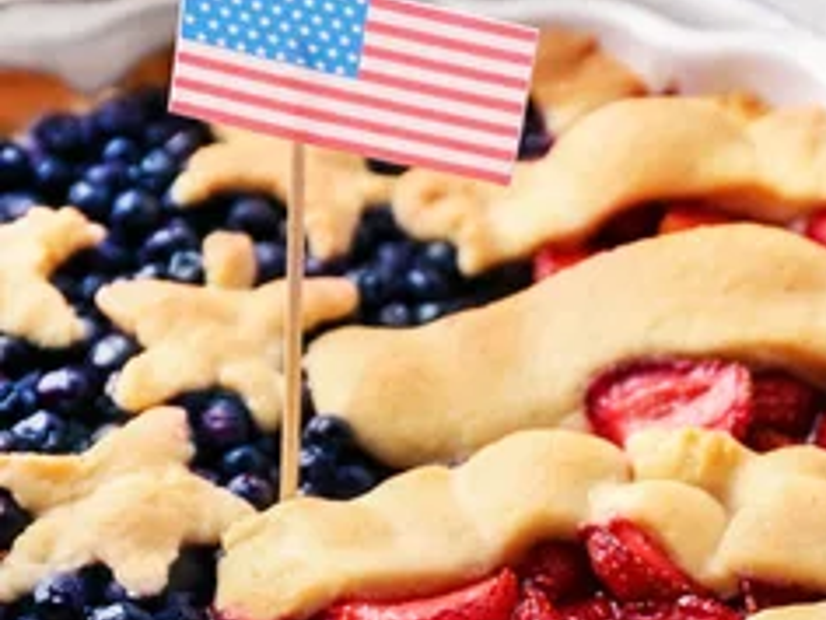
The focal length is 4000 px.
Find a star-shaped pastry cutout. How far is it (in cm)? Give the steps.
Pixel: (215, 331)
Endpoints: (113, 380), (355, 302)
Span in pixels = √((355 − 113)² + (380 − 302)²) = 254 px
Physical span ≈ 4.5 cm
Depth = focal length × physical span / span in pixels = 4000 × 4.5 / 254 = 70.9 cm
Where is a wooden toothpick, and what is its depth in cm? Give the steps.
Pixel: (292, 327)
Endpoints: (288, 499), (299, 145)
Span in pixels = √((299 − 288)² + (499 − 145)²) = 354 px
Physical span ≈ 6.1 cm
Depth = focal length × physical span / span in pixels = 4000 × 6.1 / 354 = 68.9 cm
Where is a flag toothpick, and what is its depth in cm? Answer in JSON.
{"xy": [348, 92], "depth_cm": 67.7}
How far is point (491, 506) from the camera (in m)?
0.680
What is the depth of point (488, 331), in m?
0.709
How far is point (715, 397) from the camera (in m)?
0.701
